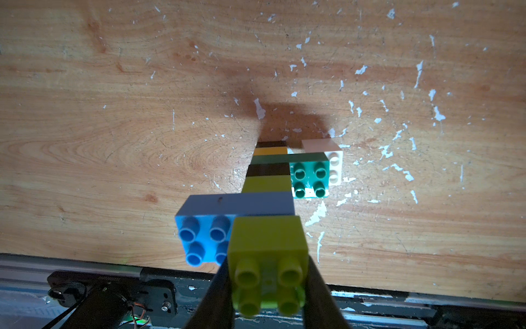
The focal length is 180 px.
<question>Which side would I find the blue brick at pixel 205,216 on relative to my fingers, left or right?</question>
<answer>left</answer>
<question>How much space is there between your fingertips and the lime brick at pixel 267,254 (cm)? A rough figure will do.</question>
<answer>4</answer>
